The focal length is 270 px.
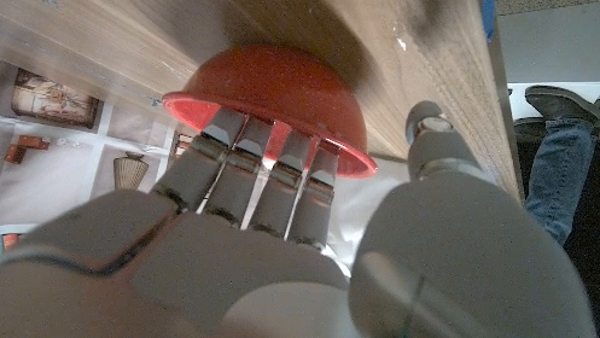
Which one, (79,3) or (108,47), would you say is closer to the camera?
(79,3)

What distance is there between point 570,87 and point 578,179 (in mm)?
434

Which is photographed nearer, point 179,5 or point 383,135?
point 179,5

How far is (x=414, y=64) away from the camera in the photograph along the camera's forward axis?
152 millimetres

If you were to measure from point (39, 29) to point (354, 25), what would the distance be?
0.334 m

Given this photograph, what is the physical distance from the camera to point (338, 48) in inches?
6.20

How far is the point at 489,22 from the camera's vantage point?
4.78 inches

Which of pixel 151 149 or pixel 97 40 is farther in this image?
pixel 151 149

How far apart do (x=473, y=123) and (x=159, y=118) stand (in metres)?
0.619

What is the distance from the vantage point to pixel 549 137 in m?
1.185

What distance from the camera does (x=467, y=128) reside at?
0.210 m

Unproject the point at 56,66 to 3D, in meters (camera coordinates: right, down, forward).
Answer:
(-0.381, -0.148, 0.412)

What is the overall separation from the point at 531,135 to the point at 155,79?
63.41 inches

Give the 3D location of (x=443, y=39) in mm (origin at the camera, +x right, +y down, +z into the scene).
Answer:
(68, -57, 128)

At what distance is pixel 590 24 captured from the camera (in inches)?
36.38

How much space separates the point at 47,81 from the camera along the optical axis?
0.542m

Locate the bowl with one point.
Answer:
(268, 89)

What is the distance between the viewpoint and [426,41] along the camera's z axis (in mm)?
132
